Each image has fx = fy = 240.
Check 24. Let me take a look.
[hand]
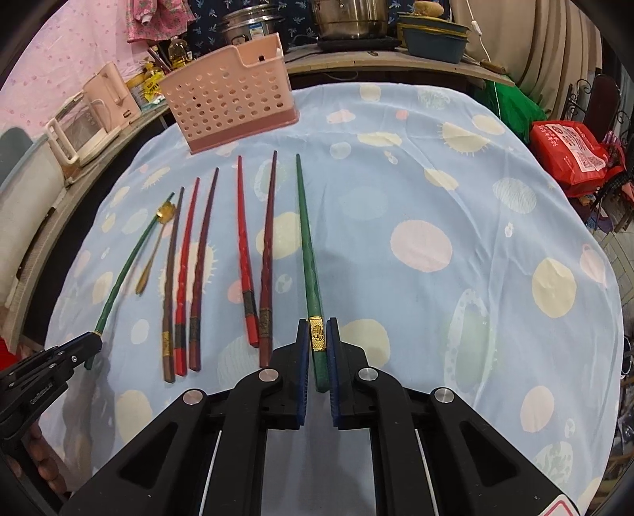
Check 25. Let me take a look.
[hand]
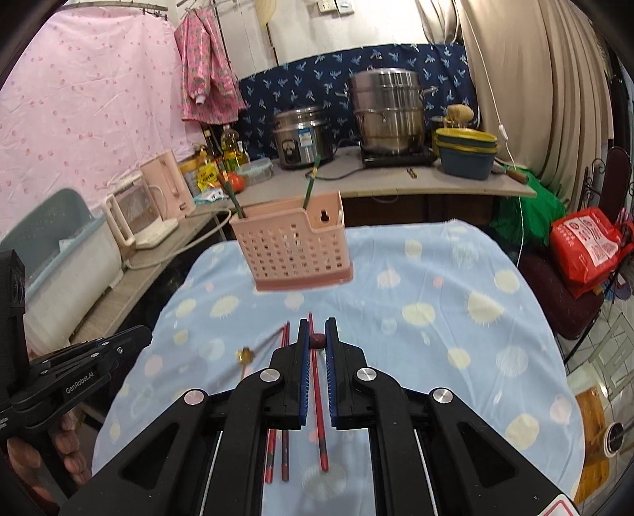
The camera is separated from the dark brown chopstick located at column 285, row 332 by 36.7 cm.
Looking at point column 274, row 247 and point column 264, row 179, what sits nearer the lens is point column 274, row 247.
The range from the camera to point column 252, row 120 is 114.6 cm.
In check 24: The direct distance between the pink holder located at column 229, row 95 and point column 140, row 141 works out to 47.4 cm.
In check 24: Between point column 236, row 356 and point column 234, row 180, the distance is 19.5 cm.
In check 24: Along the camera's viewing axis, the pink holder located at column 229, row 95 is 26.4 cm out.
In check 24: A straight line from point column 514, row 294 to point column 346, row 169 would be 18.5 cm long.
